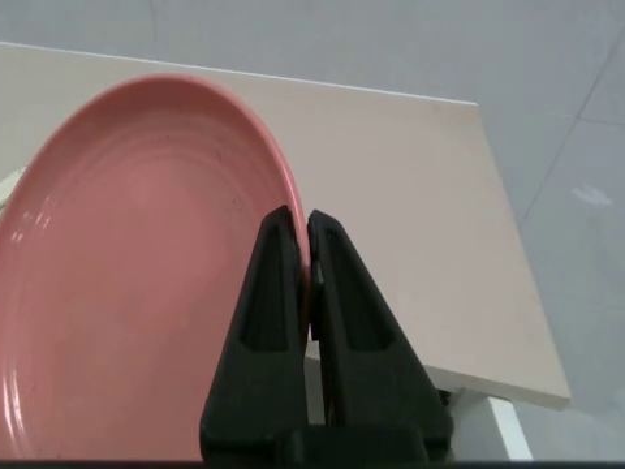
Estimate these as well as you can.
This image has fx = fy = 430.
Looking at the pink plate at (129,287) and pixel (289,272), the one further back is the pink plate at (129,287).
Looking at pixel (169,59) and pixel (202,288), the one further back is pixel (169,59).
Looking at pixel (526,371) and pixel (425,82), the one further back is pixel (425,82).
Looking at pixel (20,435) and pixel (517,50), the one further back is pixel (517,50).
The distance of pixel (20,435) from the pink plate at (129,287) is about 2.9 in.
